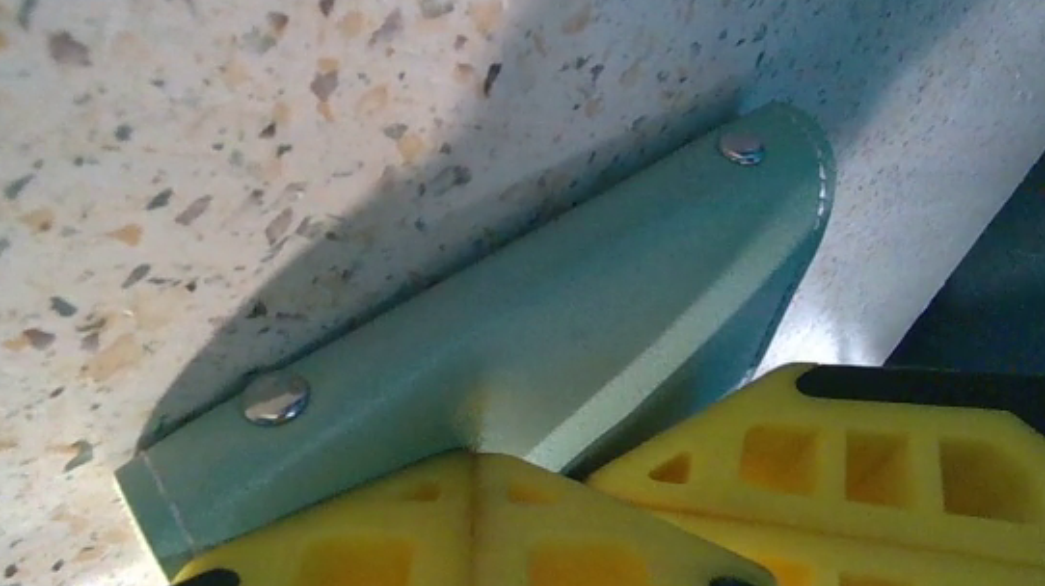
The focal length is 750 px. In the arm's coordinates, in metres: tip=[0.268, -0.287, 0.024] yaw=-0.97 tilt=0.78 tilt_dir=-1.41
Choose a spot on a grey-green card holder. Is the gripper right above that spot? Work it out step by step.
Grey-green card holder: at (519, 332)
Going straight down, the gripper lands at: (393, 408)
Gap right in the picture ≈ 0.010 m
Gap up in the picture ≈ 0.020 m
Picture right, in the arm's axes = (cos(yaw), sin(yaw)) = (cos(-0.97), sin(-0.97)) = (0.565, -0.825)
Picture up, in the arm's axes = (-sin(yaw), cos(yaw)) = (0.825, 0.565)
Move = gap right × picture right + gap up × picture up = 0.010 × (0.565, -0.825) + 0.020 × (0.825, 0.565) = (0.022, 0.003) m
New position = tip + move = (0.268, -0.287) + (0.022, 0.003) = (0.290, -0.284) m
Distance to move = √(0.022² + 0.003²) = 0.022 m
Lined up (within 0.02 m)? 0.022 ≥ 0.02, so no
